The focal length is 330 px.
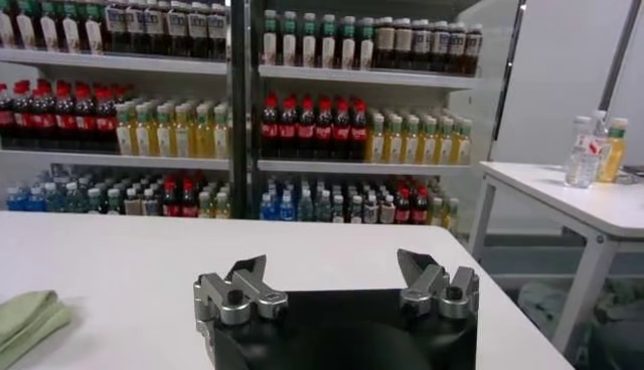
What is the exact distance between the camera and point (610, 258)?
0.754 metres

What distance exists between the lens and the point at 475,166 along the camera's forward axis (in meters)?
1.359

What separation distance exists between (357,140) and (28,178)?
1.453 m

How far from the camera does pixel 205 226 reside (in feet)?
1.940

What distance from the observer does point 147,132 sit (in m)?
1.273

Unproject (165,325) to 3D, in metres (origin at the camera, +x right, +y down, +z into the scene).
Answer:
(-0.176, 0.150, 0.365)

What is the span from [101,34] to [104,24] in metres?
0.039

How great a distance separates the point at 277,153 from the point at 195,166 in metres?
0.319

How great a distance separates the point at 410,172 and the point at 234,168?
27.19 inches

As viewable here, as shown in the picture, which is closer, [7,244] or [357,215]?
[7,244]

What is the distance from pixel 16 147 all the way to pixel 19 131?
0.209 ft

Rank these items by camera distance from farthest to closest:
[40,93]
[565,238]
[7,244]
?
[565,238] > [40,93] > [7,244]

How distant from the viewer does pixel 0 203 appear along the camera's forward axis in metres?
1.368

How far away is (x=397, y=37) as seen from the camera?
1.272 m

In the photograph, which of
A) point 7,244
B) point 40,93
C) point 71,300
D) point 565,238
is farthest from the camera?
point 565,238

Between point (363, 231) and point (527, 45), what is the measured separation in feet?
6.083

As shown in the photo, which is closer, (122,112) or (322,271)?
(322,271)

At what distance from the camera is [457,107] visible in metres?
1.556

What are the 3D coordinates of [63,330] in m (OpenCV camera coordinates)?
(-0.277, 0.149, 0.350)

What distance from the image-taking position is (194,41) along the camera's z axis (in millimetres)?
1233

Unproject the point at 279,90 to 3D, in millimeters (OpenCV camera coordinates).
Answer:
(-214, -450, 1530)

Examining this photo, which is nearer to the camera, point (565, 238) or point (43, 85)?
point (43, 85)

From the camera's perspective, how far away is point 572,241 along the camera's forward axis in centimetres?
228.5
